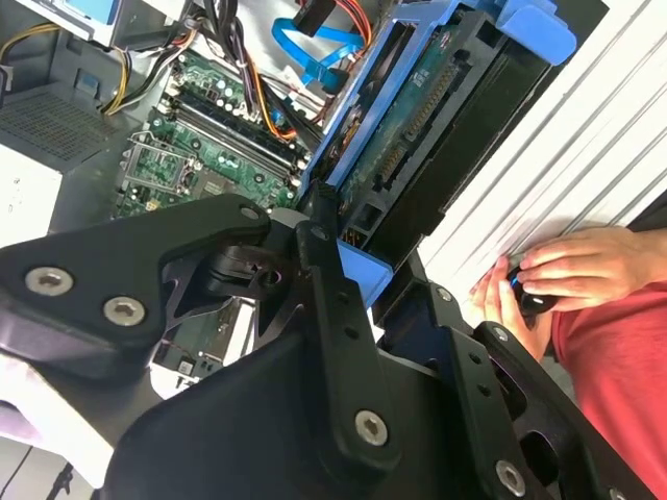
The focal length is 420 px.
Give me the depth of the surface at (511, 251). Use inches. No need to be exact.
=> 21
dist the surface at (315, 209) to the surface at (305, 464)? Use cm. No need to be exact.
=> 9
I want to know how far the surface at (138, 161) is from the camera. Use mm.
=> 447
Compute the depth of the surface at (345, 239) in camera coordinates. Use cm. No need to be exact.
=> 14
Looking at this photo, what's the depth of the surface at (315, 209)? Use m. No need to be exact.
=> 0.14
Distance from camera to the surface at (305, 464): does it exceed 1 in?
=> yes
